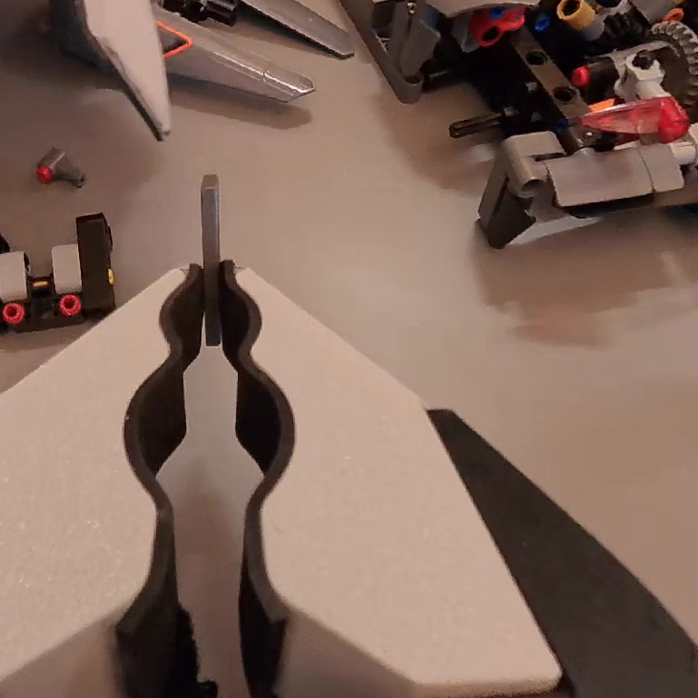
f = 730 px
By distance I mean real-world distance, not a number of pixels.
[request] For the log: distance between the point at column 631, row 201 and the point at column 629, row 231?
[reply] 0.027 m
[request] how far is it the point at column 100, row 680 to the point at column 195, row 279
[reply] 0.071 m
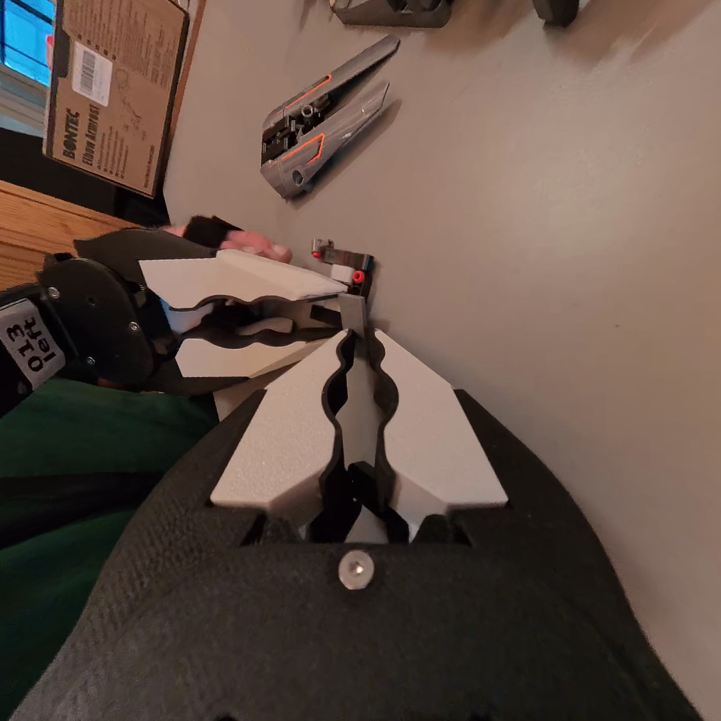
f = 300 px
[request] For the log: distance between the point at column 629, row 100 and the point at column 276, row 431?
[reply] 0.140 m
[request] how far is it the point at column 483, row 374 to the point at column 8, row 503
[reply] 0.303 m
